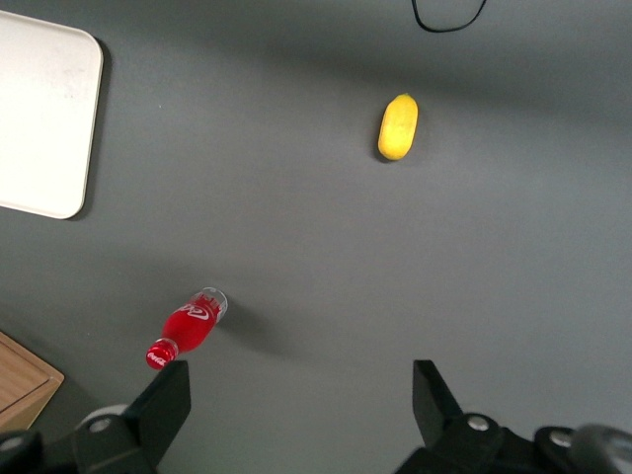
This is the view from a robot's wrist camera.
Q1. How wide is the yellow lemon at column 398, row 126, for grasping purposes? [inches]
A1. 1.9 in.

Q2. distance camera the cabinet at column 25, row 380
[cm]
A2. 54.9 cm.

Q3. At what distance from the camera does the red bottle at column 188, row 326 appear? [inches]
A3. 18.2 in.

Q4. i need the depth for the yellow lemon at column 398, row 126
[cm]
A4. 51.0 cm.

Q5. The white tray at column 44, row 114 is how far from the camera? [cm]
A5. 54.6 cm.

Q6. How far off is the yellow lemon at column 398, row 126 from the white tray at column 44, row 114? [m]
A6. 0.506 m.

